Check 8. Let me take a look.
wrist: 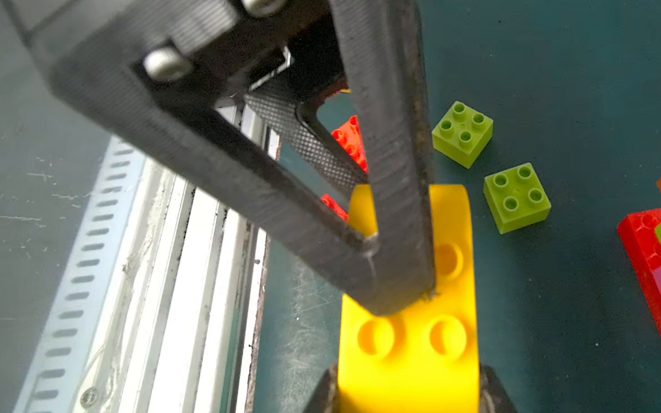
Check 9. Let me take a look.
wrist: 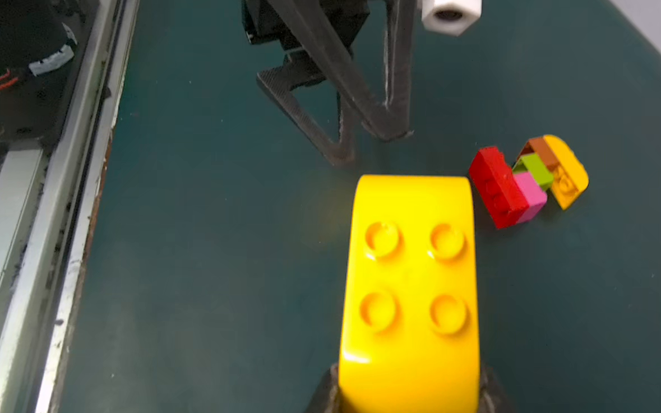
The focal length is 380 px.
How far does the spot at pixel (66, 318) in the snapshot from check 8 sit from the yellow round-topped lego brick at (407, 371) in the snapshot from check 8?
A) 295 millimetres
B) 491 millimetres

A)

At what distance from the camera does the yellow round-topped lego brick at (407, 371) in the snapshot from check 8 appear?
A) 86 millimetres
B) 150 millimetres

A)

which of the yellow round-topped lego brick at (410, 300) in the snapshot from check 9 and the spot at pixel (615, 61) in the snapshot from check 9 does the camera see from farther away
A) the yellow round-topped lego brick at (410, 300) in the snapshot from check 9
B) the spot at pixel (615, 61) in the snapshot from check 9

B)

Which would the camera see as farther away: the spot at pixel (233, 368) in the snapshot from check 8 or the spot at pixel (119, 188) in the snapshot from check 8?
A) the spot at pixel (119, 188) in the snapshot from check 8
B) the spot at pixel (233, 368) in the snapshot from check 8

A)

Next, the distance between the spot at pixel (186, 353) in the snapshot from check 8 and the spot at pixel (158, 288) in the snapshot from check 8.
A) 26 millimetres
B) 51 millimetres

B)

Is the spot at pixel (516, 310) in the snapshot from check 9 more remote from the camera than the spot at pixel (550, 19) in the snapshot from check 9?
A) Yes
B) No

B)

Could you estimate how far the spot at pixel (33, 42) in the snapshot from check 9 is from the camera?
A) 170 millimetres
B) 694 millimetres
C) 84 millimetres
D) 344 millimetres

D)

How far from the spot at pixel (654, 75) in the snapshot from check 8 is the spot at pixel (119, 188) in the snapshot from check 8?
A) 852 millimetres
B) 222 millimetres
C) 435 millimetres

C)

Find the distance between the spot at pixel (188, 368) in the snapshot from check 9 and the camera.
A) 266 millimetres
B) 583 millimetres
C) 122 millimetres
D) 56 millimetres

A)

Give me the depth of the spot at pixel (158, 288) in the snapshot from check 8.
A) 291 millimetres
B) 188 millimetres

A)

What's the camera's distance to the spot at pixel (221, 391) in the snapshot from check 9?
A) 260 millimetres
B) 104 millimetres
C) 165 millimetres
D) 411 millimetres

A)

